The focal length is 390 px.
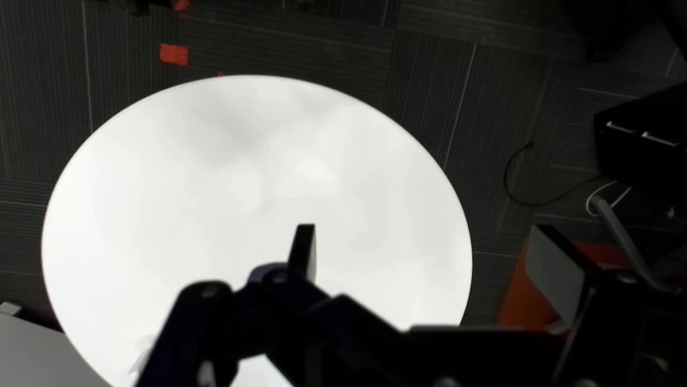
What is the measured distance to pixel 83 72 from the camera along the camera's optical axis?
1198 mm

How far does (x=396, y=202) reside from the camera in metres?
0.544

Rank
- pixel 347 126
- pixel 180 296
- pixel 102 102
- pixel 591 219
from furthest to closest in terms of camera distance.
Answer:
1. pixel 591 219
2. pixel 102 102
3. pixel 347 126
4. pixel 180 296

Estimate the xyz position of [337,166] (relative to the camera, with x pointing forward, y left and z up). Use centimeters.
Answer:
(52.0, 1.2, 3.6)

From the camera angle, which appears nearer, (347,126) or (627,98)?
(347,126)

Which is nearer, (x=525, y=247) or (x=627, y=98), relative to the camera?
(x=627, y=98)

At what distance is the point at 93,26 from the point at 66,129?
1.109 ft

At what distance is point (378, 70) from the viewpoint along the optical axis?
125.8cm

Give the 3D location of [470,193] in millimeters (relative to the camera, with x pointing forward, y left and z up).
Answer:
(1441, -455, 2)

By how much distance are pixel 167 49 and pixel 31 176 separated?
624 millimetres

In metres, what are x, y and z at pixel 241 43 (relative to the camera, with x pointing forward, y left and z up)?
(1.200, 0.319, 0.459)

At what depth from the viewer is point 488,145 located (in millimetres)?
1377

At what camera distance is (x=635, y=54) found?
4.229 feet

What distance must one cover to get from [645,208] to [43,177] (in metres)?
2.145

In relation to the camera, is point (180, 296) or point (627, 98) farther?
point (627, 98)

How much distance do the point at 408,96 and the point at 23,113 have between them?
121.0cm

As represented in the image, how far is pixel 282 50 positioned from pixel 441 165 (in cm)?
65.9

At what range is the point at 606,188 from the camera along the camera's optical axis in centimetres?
146.5

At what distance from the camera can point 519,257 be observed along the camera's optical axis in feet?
5.085

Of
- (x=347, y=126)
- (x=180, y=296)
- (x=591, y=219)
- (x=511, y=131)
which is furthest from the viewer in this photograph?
(x=591, y=219)

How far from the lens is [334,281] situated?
0.593 meters

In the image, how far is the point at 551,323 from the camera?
5.439 ft

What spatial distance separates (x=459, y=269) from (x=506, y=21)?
3.156 feet
